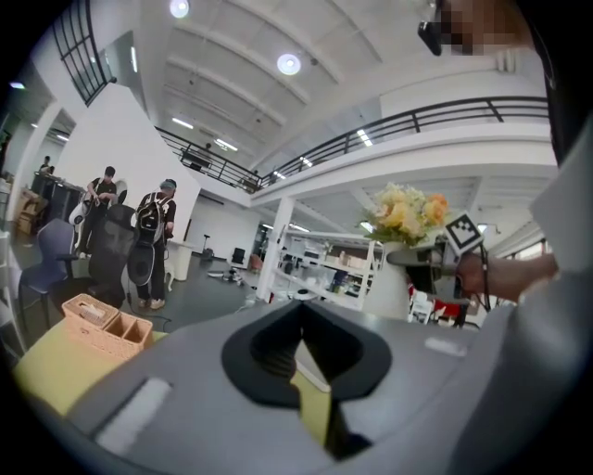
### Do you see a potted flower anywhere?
Yes

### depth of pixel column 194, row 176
About 11.9 ft from the camera.

